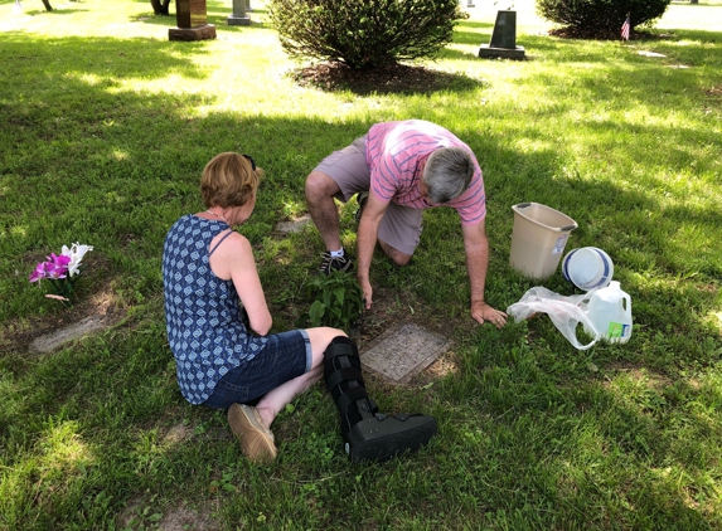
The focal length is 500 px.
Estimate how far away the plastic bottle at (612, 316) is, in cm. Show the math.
Edge pixels: (612, 280), (612, 343)
True span ≈ 33.3 cm
Span in pixels = 343 - 280 = 63 px
Depth = focal length * true span / span in pixels = 500 * 33.3 / 63 = 264.3 cm
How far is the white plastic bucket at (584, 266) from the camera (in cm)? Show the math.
Edge pixels: (561, 269), (613, 269)
True span ≈ 31.0 cm
Span in pixels = 613 - 561 = 52 px
Depth = focal length * true span / span in pixels = 500 * 31.0 / 52 = 298.1 cm
